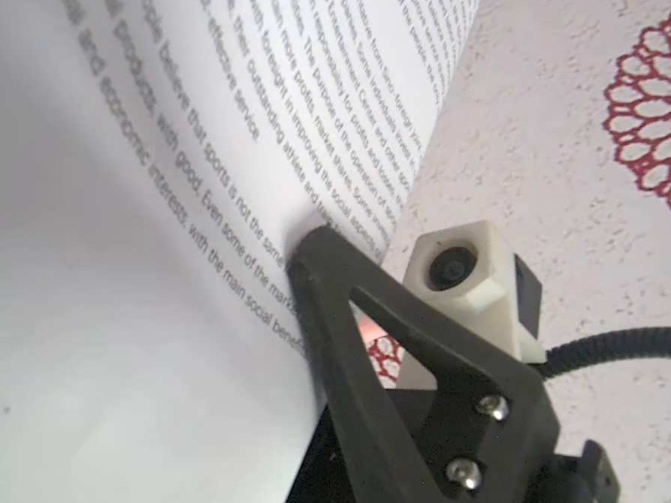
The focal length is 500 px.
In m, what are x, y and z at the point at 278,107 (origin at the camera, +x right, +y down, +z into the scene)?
(-0.013, -0.029, 0.111)

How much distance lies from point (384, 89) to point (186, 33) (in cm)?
8.1

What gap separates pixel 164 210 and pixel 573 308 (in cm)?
54.0

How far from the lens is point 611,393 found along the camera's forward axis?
550mm

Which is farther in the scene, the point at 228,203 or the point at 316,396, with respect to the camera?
the point at 316,396

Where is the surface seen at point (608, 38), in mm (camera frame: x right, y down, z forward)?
(251, -192, 613)

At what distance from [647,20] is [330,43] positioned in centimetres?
59.3

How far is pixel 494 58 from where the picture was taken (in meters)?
0.611

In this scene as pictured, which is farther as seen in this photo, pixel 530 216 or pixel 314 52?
pixel 530 216

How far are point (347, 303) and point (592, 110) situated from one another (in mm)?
547

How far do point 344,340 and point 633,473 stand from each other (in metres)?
0.516

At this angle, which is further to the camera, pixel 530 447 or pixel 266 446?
pixel 530 447

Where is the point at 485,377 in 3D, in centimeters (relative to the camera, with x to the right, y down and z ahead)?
(3.7, 3.2, 14.8)

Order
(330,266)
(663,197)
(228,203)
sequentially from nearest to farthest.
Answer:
1. (228,203)
2. (330,266)
3. (663,197)

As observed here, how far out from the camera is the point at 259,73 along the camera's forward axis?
102mm

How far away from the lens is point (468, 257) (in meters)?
0.219

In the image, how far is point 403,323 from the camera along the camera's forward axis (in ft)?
0.452

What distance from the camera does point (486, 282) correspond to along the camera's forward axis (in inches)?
8.15

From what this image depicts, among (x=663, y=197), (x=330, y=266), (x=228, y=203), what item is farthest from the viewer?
(x=663, y=197)

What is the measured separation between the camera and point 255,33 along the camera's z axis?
0.320ft

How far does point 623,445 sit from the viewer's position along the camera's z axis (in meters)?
0.541

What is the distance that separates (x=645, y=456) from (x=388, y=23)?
52.0 centimetres

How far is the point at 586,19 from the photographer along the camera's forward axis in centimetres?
61.7
